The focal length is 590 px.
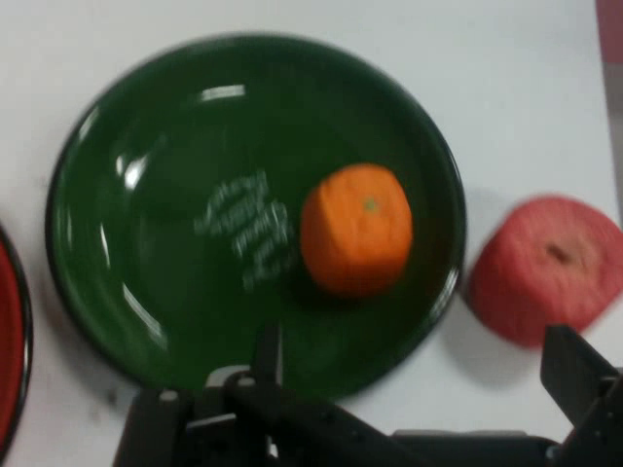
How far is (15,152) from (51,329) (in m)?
0.11

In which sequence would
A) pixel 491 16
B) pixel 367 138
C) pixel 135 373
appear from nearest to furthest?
pixel 135 373
pixel 367 138
pixel 491 16

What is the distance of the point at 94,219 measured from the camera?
30.8 cm

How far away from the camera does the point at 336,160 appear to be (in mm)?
349

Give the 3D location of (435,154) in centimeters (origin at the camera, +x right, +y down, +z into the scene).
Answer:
(6.8, -4.3, 32.3)

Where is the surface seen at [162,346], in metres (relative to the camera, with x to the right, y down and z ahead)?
(-0.074, 0.057, 0.293)

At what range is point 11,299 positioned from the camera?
26.7cm

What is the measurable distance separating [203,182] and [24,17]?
17.3 centimetres

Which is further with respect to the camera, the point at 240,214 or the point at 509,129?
the point at 509,129

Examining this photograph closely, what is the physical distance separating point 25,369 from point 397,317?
175 millimetres

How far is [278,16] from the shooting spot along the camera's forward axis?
1.316 feet

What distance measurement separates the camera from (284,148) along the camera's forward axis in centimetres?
35.0

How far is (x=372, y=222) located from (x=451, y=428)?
11.2 cm

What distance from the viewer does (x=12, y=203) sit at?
0.33m

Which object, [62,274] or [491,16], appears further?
[491,16]

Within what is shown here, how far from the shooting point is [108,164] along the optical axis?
1.043ft

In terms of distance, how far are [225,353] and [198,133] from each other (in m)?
0.13

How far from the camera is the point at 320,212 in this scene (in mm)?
292

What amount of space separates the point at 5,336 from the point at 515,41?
1.179ft

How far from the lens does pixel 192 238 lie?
1.063 feet

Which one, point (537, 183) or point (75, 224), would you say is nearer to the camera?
point (75, 224)

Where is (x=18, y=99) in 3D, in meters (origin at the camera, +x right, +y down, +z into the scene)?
(-0.177, -0.081, 0.359)

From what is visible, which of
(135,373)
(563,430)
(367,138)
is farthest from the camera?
(367,138)
